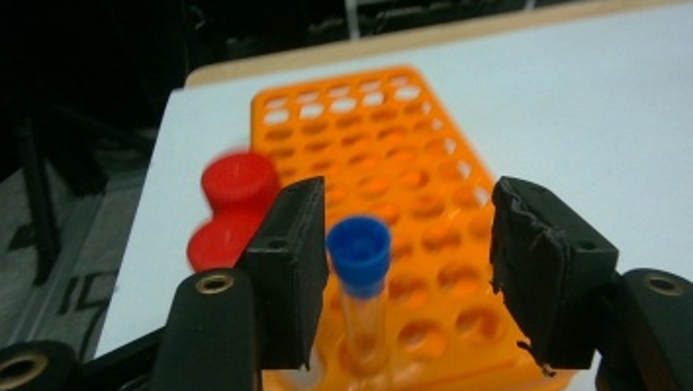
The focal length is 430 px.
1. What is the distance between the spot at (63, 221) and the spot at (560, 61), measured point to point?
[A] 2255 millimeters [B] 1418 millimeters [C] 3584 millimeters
[B] 1418 millimeters
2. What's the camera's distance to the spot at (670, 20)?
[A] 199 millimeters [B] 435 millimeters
[B] 435 millimeters
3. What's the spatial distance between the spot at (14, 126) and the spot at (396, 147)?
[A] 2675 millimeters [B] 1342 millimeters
[B] 1342 millimeters
